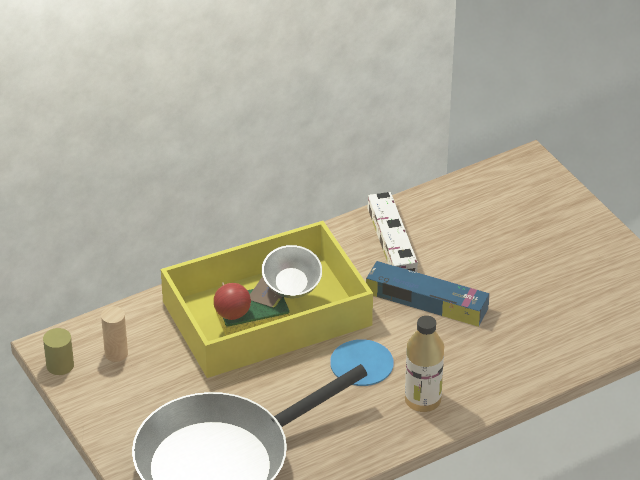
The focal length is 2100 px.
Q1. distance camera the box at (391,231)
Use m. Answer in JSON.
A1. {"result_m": 3.66}

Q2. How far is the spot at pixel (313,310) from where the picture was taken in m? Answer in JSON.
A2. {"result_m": 3.46}

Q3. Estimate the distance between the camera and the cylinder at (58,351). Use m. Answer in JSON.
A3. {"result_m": 3.41}

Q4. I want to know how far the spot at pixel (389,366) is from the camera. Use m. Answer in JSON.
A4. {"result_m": 3.46}

